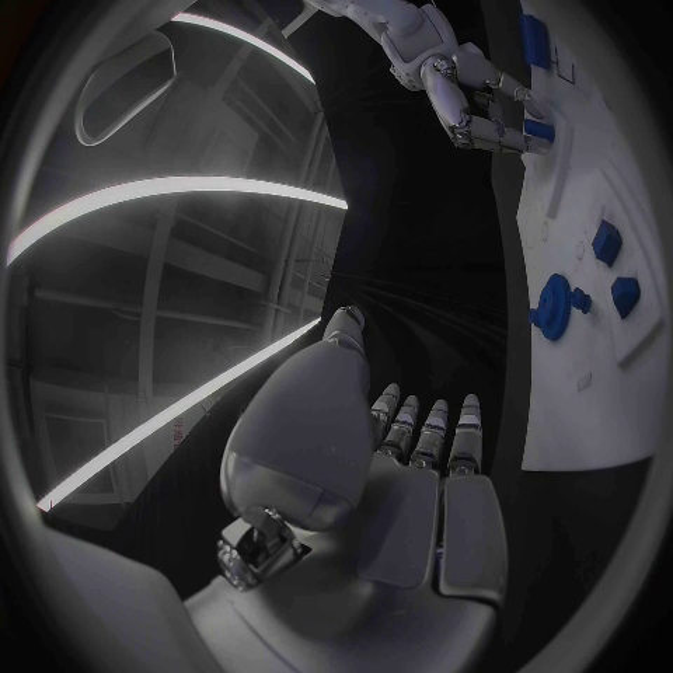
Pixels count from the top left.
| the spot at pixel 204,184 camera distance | 1.07 m |
